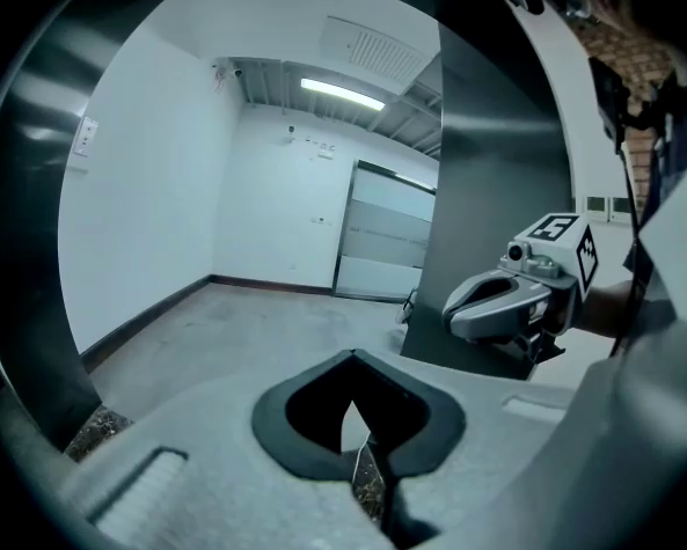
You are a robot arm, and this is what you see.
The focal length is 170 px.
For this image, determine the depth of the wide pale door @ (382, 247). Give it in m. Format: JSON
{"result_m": 3.23}
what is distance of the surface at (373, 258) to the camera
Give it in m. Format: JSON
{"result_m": 3.23}
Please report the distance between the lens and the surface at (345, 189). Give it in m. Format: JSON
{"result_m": 2.88}
